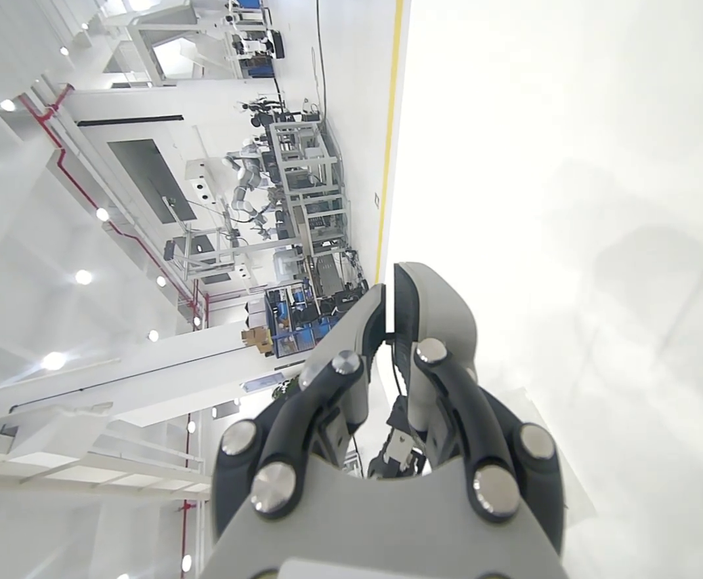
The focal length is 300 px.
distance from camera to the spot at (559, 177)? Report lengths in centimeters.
about 16.0 cm
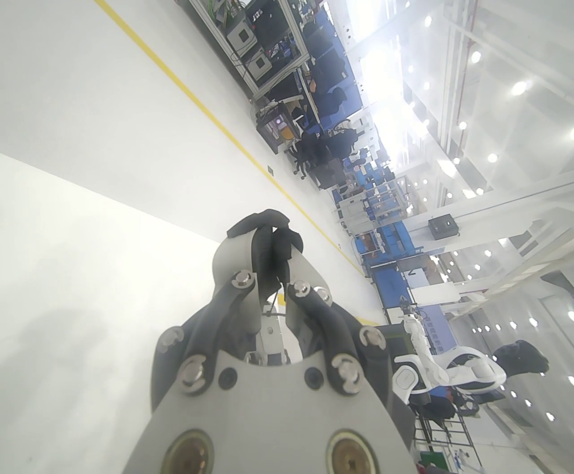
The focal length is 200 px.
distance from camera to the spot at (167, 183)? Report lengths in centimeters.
about 120.6 cm
